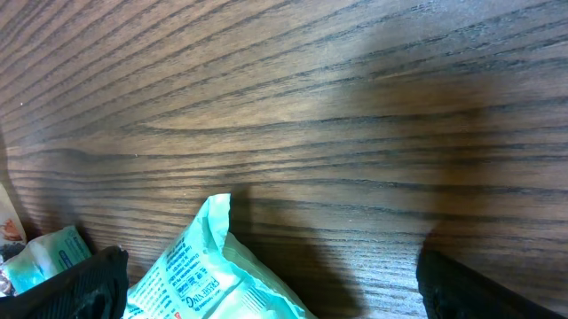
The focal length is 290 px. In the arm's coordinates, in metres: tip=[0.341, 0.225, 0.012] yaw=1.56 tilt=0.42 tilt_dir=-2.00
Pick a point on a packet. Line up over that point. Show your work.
Packet: at (208, 280)
Going straight down, the gripper lands at: (302, 232)
Gap right in the image ≈ -0.026 m
Gap up in the image ≈ -0.010 m
Image right, in the arm's axes = (cos(yaw), sin(yaw)) = (cos(1.56), sin(1.56)) = (0.011, 1.000)
Image up, in the arm's axes = (-sin(yaw), cos(yaw)) = (-1.000, 0.011)
Move = gap right × image right + gap up × image up = -0.026 × (0.011, 1.000) + (-0.010) × (-1.000, 0.011) = (0.010, -0.026) m
Goal = tip + move = (0.341, 0.225) + (0.010, -0.026) = (0.351, 0.199) m
Length of the move = √(0.010² + (-0.026)²) = 0.028 m
Lined up already (within 0.02 m)? 0.028 ≥ 0.02, so no
